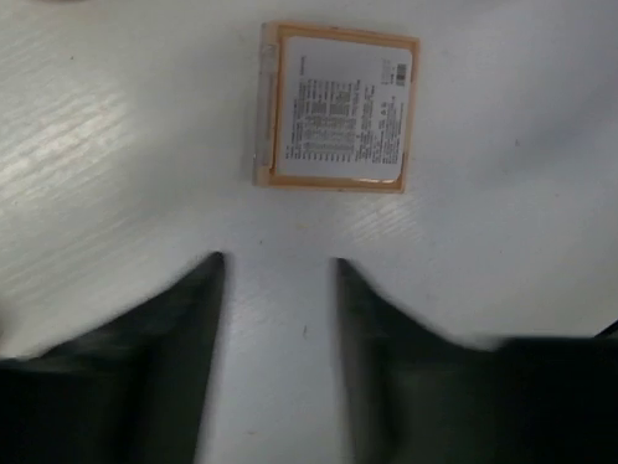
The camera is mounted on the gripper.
[request] Does the camera see the point at (159, 138) from a shorter distance than the point at (585, 66)? (yes/no)
[reply] yes
[request] In this picture, how far from the camera is the point at (145, 169) in centimeters?
[reply] 20.2 cm
[request] I'd like the distance from the camera to the point at (426, 159). I need it in centimeters.
[reply] 23.9 cm
